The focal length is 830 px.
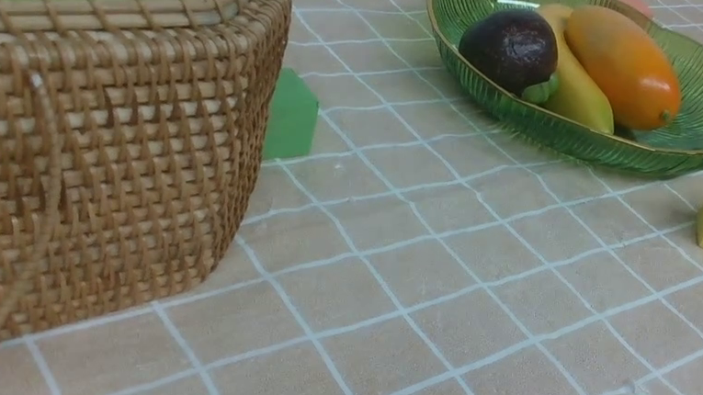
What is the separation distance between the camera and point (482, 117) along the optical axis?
0.569 meters

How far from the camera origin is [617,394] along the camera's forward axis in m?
0.370

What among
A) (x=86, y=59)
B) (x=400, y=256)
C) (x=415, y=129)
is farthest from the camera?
(x=415, y=129)

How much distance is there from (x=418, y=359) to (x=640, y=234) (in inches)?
8.03

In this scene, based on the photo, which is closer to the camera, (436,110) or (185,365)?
(185,365)

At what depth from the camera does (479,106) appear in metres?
0.581

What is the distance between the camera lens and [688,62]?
62.4 centimetres

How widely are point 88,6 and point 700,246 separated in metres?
0.381

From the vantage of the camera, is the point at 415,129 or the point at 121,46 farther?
the point at 415,129

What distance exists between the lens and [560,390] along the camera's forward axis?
36.4cm

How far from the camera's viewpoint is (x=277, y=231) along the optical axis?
1.346 ft

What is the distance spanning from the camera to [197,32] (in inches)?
11.28

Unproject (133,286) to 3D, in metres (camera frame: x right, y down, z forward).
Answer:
(-0.084, 0.035, 0.336)

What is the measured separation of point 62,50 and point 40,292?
0.095 metres

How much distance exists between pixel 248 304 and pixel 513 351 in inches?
4.81

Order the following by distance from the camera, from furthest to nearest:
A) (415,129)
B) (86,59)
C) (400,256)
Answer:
(415,129) → (400,256) → (86,59)

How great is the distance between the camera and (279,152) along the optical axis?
1.515 feet

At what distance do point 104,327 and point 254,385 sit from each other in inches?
2.46

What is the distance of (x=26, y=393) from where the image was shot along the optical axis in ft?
0.998

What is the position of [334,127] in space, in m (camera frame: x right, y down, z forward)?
(-0.010, -0.042, 0.508)

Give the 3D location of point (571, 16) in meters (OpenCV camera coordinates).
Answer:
(0.168, -0.140, 0.627)

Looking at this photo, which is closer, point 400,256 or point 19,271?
point 19,271

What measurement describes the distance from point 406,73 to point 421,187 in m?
0.144
